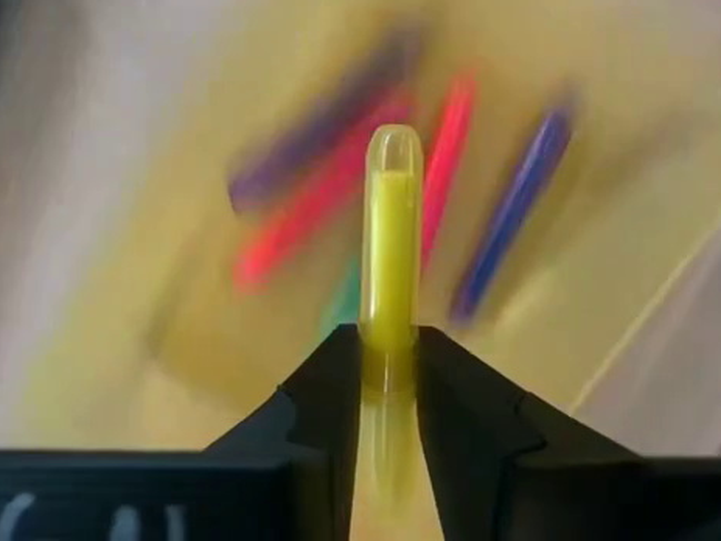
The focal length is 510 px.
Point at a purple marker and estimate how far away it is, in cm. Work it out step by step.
Position in the image: (547, 150)
Edge pixels: (454, 319), (571, 103)
Size in pixels = sqrt((571 - 454)**2 + (319 - 103)**2) = 246 px
Physical size ~ 8.8 cm
Depth = focal length * physical size / size in pixels = 510 * 8.8 / 246 = 18.2 cm
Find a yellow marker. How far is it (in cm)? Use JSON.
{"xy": [387, 188], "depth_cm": 9.7}
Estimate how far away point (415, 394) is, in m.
0.099
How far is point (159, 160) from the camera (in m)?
0.177
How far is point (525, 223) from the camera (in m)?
0.183
